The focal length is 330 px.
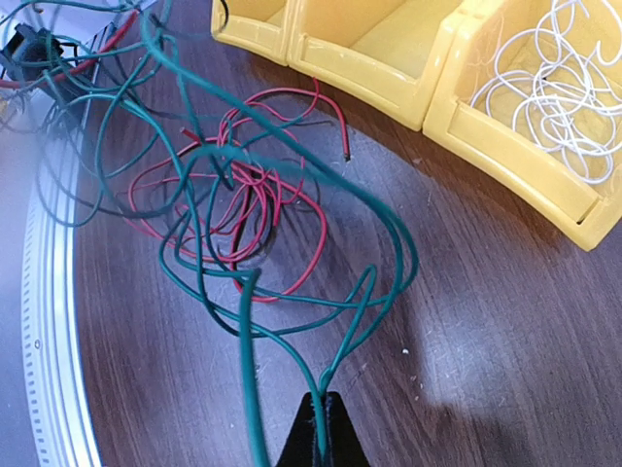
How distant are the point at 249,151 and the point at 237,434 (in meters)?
0.204

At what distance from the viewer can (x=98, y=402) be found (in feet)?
0.710

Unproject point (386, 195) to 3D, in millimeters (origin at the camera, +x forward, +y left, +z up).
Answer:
(205, -44, 23)

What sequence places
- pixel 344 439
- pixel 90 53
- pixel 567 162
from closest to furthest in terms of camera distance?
pixel 344 439 → pixel 567 162 → pixel 90 53

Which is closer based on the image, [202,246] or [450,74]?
[450,74]

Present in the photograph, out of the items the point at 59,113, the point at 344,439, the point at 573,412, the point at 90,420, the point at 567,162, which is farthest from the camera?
the point at 59,113

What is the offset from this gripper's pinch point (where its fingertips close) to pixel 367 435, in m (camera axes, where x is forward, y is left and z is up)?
(0.068, -0.028, -0.060)

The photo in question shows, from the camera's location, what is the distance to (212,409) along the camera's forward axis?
0.190m

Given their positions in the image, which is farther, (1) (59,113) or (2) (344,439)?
(1) (59,113)

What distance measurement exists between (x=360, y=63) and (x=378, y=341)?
0.170m

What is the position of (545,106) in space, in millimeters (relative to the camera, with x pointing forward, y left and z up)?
(183, -162, 88)

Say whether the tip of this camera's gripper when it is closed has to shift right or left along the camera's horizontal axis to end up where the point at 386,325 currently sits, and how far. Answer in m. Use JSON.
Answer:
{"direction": "right", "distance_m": 0.038}

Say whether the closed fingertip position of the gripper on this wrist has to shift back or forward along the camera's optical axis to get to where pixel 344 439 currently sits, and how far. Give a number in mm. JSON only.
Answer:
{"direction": "back", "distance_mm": 27}

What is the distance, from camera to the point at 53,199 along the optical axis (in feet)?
1.079

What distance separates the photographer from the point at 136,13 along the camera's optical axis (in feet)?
1.527

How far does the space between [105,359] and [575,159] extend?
1.276 ft

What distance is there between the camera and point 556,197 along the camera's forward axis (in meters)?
0.138

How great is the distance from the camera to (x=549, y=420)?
132mm

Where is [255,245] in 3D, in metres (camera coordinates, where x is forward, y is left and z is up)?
(0.219, 0.041, -0.010)

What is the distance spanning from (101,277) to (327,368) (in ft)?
0.724

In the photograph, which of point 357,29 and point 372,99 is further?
point 357,29

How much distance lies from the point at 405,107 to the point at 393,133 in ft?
0.124

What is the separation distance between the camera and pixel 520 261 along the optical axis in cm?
16.7

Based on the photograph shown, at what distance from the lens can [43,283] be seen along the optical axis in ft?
0.936

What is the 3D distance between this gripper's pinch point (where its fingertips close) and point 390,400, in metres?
0.091

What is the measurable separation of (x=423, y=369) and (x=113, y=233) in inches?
11.02

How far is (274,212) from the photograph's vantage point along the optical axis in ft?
0.733
